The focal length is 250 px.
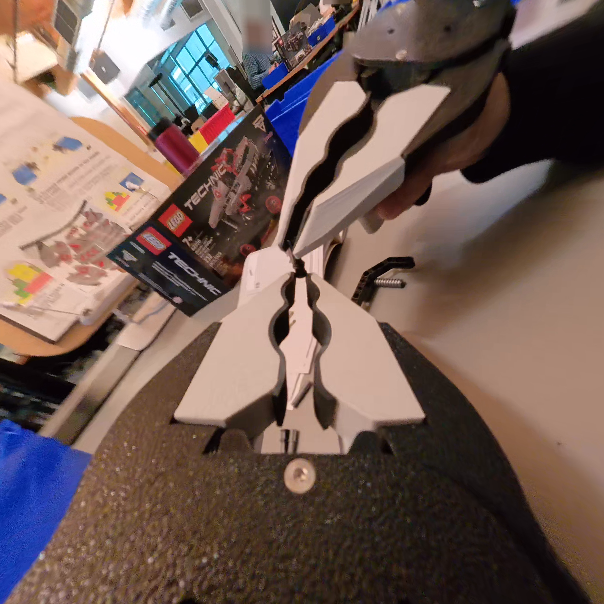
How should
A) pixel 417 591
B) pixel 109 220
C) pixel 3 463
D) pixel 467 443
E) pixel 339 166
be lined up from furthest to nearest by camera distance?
pixel 109 220 > pixel 3 463 > pixel 339 166 > pixel 467 443 > pixel 417 591

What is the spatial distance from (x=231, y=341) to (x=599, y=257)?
8.33 inches

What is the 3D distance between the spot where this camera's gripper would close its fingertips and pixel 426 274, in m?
0.117

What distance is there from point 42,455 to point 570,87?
0.488 m

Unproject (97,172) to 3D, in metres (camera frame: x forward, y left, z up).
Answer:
(0.395, 0.319, 0.202)

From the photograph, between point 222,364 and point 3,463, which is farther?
point 3,463

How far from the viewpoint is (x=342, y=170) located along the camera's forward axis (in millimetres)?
120

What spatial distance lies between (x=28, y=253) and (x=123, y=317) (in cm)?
16.1

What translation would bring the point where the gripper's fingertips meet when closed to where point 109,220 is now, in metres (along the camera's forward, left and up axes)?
(0.226, 0.287, 0.108)

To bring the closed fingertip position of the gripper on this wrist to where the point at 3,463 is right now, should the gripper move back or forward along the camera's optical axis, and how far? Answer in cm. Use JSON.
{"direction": "forward", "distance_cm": 4.1}

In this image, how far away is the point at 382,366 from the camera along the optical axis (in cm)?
7.9

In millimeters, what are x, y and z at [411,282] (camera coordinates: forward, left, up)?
(213, -92, 17)

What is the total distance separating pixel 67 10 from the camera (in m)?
3.455

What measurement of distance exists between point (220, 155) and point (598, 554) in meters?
0.457

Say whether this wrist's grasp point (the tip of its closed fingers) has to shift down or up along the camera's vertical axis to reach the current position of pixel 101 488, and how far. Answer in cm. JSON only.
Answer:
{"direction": "down", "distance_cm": 5.2}

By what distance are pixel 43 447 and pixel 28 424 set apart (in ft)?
5.567

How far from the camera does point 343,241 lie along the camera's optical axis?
0.299 m

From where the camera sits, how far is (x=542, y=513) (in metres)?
0.106

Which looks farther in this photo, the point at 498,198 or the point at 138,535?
the point at 498,198

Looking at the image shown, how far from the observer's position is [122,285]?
1.186 feet

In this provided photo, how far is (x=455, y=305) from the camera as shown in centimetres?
18.0

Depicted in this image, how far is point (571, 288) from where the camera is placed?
0.485ft

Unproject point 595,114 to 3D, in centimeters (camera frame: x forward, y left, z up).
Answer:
(15.5, -18.0, 11.5)

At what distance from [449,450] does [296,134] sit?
1.794ft

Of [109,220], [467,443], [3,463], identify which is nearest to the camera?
[467,443]

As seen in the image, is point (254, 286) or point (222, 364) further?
point (254, 286)

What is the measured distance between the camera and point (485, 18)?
0.386 ft
